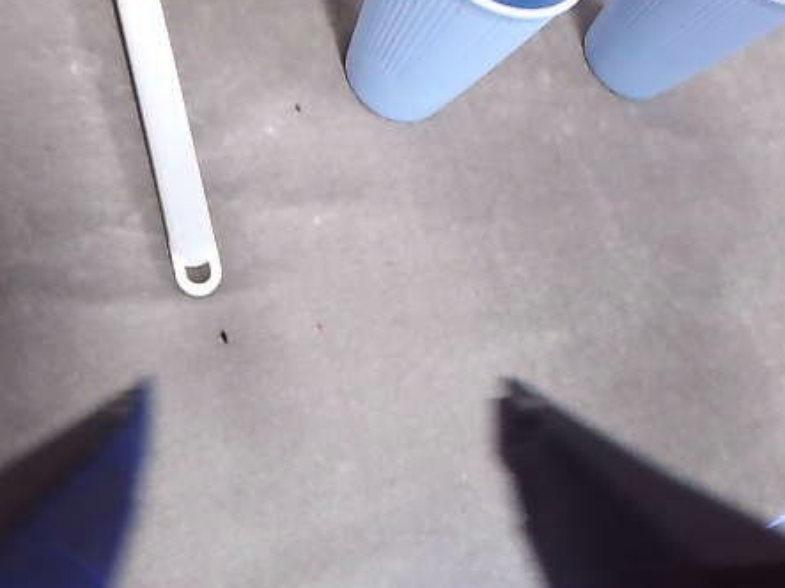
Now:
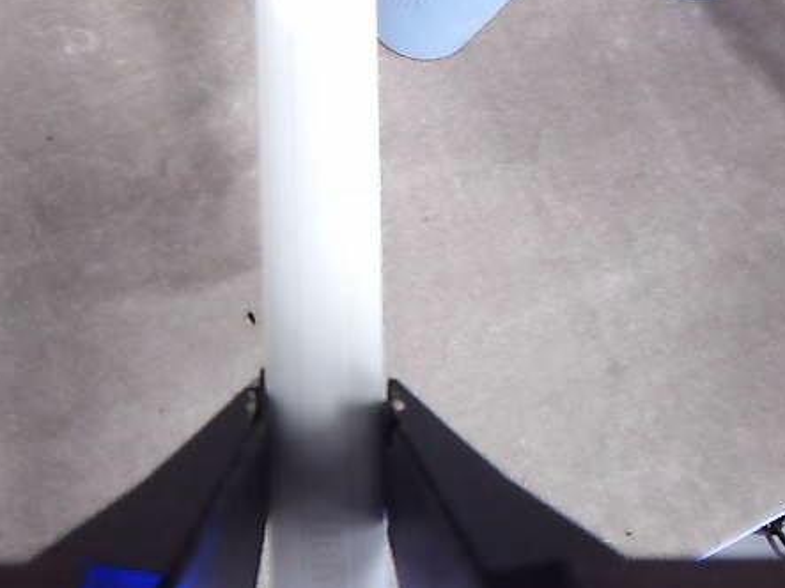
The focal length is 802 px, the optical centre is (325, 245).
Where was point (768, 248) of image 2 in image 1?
[684, 323]
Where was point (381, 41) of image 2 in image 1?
[362, 100]
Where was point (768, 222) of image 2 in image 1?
[685, 300]
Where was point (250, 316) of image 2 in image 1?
[223, 335]
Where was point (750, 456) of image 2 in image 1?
hidden
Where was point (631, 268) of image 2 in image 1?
[567, 328]
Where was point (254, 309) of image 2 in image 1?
[227, 329]
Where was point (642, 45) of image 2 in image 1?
[586, 133]
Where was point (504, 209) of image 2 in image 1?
[459, 263]
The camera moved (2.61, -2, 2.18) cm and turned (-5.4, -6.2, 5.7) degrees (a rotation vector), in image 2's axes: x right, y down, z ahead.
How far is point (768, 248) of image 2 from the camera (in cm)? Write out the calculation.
Match in image 1: (684, 323)
Lens distortion: small
Corrected for the turn = (684, 323) rotated by (5.4, 6.2, -5.7) degrees = (795, 207)
Parallax in y = 207 - 248 = -41 px
Pixels from centre = 207 - 245 = -38 px
Depth = (focal length * move down - pixels from centre * move ahead) / parallax = (802 * (-2) - (-38) * 2.18) / (-41) = (-1604 - (-82.84)) / (-41) = -1521.16 / (-41) = 37.1 cm
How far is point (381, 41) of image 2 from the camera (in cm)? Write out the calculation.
Match in image 1: (362, 100)
Lens distortion: small
Corrected for the turn = (362, 100) rotated by (5.4, 6.2, -5.7) degrees = (432, 11)
Parallax in x = 432 - 381 = 51 px
Pixels from centre = 432 - 325 = 107 px
Depth = (focal length * move right - pixels from centre * move ahead) / parallax = (802 * 2.61 - 107 * 2.18) / 51 = (2093.22 - 233.26) / 51 = 1859.96 / 51 = 36.5 cm
